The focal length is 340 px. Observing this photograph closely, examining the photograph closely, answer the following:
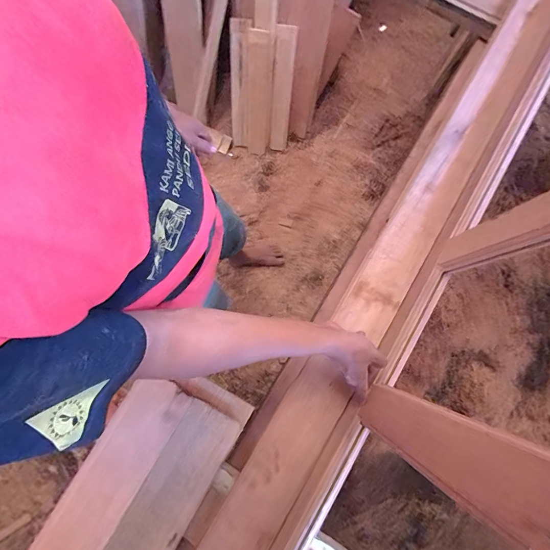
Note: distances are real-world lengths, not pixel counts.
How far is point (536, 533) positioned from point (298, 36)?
4.948ft

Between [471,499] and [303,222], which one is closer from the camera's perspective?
[471,499]

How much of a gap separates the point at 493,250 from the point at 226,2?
4.588 ft

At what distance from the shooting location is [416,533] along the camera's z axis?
1.064 metres

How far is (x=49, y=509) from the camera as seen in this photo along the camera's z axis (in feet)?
4.547

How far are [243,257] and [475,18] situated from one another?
1.150 meters

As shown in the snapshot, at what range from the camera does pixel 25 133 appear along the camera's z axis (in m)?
0.177

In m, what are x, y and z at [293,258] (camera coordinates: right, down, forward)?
(0.087, -0.078, 1.568)

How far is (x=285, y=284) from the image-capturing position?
1554mm

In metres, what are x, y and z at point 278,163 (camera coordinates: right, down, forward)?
(0.018, -0.528, 1.596)

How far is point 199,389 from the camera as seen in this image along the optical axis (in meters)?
0.632

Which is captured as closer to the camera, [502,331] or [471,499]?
[471,499]

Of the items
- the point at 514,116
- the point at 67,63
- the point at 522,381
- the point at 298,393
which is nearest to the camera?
the point at 67,63

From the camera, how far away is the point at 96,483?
61.2 cm

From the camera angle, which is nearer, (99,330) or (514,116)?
(99,330)

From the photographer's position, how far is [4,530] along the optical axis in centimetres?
141.3

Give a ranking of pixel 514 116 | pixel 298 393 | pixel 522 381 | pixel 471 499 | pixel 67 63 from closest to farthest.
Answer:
pixel 67 63
pixel 471 499
pixel 298 393
pixel 514 116
pixel 522 381

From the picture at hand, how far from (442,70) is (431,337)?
4.479 feet

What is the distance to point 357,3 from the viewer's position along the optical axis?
6.017ft

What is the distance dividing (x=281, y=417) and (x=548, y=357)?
1.055 meters

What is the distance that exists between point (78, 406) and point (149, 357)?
95 mm

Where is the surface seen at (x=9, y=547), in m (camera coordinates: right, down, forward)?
(-1.100, 1.129, 1.394)

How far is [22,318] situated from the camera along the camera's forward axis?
0.647ft
